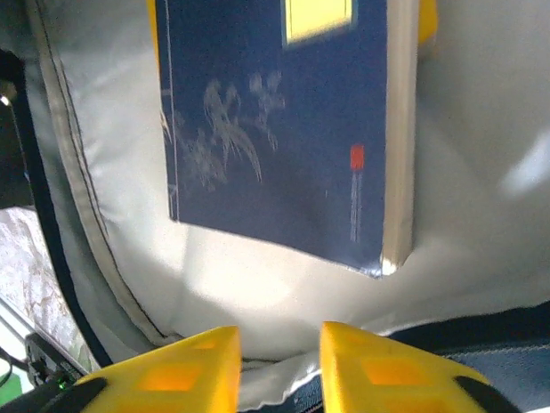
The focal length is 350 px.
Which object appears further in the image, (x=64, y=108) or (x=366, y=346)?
(x=64, y=108)

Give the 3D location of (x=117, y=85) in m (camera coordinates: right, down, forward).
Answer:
(-0.094, -0.072, 0.207)

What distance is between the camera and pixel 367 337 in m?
0.080

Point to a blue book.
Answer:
(276, 129)

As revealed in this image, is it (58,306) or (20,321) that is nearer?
(58,306)

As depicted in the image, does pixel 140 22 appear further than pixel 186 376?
Yes

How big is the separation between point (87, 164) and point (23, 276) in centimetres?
27.4

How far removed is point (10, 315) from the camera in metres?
0.452

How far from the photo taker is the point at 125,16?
19.5 cm

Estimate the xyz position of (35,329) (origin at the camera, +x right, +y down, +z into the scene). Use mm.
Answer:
(-289, 149, 415)

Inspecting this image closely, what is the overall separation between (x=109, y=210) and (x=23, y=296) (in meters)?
0.293

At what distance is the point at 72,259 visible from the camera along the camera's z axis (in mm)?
216

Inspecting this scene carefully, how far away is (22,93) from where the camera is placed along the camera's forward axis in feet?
0.712

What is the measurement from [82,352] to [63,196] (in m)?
0.214

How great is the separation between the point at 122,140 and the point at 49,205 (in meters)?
0.063

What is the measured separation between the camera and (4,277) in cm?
44.3

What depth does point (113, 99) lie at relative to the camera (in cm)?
21.0

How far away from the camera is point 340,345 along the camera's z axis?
76 mm
